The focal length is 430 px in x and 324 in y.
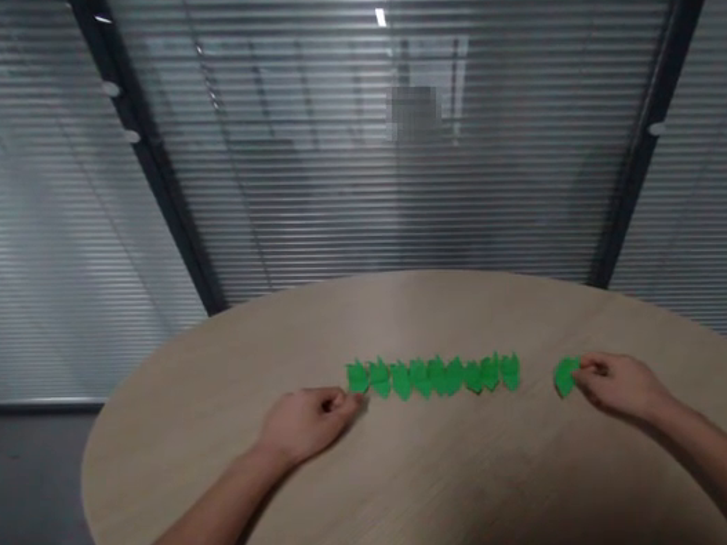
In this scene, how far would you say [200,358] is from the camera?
622 millimetres

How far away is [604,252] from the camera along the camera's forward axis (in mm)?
1137

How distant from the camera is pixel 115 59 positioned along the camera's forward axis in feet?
3.37

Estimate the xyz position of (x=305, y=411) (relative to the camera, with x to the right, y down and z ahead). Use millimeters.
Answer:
(-58, 181, 405)

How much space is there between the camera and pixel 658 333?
61.4cm

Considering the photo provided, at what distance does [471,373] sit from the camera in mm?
515

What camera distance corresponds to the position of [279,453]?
0.36 metres

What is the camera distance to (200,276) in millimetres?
1269

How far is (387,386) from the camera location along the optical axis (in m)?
0.51

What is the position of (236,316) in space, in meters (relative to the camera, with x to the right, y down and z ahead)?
(-0.212, 0.103, 0.751)

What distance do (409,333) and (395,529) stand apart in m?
0.39

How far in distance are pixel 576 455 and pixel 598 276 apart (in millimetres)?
937

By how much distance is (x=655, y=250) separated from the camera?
1122 millimetres

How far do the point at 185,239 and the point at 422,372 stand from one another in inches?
35.55

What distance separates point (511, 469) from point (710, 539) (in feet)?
0.55

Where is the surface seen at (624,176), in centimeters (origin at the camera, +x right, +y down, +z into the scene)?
(62.0, -30.1, 103.7)
